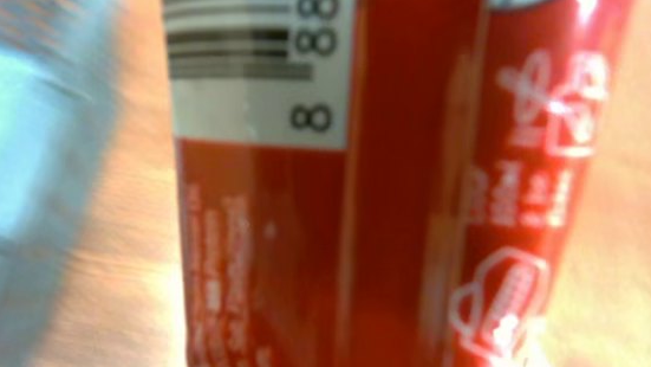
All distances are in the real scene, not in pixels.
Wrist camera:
Work out how far the spot at pixel (111, 168) is from the spot at pixel (7, 109).
4.6 inches
Is it the spot at pixel (7, 109) or the spot at pixel (620, 251) that's closer to the camera?
The spot at pixel (7, 109)
Estimate depth: the spot at pixel (596, 161).
30.8 inches
please estimate depth for the spot at pixel (75, 224)
16.8 inches
Which object lies further away from the lens, the spot at pixel (594, 336) or the spot at pixel (111, 168)?
The spot at pixel (594, 336)
Report the depth value at the spot at pixel (610, 362).
25.7 inches
